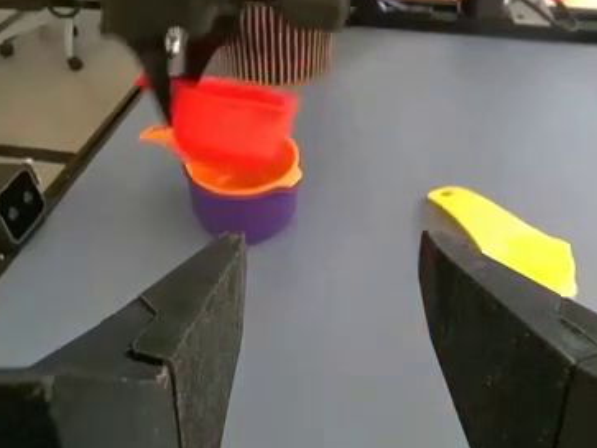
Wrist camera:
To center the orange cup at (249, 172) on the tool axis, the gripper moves 4.1 centimetres left and 6.8 centimetres down.
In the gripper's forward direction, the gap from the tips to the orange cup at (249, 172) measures 23.4 centimetres.
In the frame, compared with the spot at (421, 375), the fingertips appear higher.
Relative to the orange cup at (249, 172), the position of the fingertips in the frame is lower.
